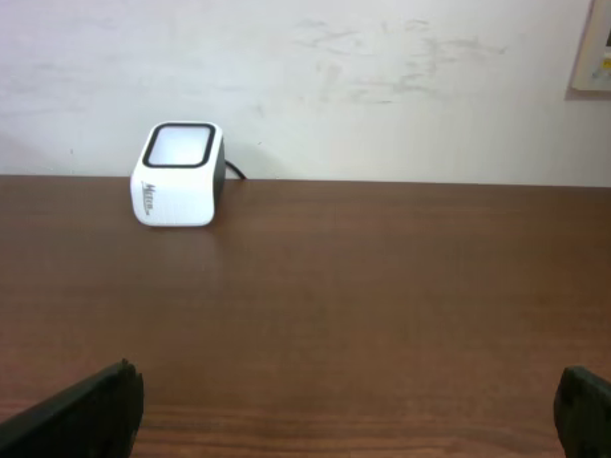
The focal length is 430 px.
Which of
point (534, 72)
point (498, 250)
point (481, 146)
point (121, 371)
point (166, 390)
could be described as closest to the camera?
point (121, 371)

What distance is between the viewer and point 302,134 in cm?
59.9

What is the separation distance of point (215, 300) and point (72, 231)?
0.722 feet

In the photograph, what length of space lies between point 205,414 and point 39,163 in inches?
20.64

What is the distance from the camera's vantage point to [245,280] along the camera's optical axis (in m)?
0.415

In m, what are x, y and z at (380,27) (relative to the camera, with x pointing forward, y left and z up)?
(0.522, -0.093, 0.249)

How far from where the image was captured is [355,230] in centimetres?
49.8

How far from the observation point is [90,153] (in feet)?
2.084

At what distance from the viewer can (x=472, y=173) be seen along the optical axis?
1.998 feet

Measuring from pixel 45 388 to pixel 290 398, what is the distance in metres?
0.168

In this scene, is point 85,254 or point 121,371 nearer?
point 121,371

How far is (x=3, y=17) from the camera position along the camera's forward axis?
0.552 metres

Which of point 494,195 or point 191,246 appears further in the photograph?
point 494,195

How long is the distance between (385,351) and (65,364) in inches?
9.31

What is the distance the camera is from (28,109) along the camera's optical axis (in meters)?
0.609

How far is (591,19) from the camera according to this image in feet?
1.599

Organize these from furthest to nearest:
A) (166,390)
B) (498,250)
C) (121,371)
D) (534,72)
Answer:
(534,72) → (498,250) → (166,390) → (121,371)

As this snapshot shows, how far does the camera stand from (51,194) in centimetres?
58.8

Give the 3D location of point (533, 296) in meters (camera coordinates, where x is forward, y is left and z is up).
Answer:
(0.384, -0.213, -0.064)

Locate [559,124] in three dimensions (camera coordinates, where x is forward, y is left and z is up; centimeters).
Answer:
(56.2, -35.2, 14.5)

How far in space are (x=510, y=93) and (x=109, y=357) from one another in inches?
21.42

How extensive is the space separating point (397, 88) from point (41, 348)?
47.3cm

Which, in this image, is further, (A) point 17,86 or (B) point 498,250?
(A) point 17,86
